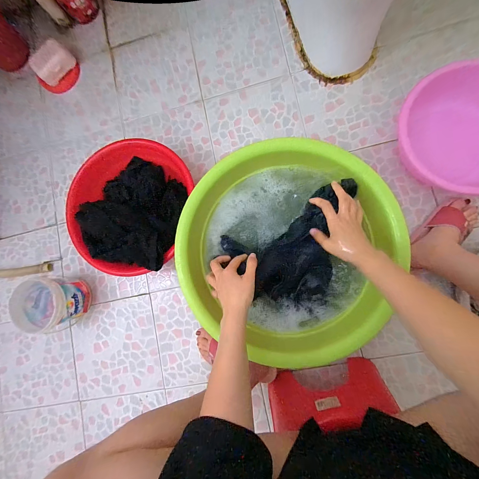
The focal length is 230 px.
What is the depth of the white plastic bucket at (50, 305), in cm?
68.7
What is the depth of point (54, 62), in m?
0.786
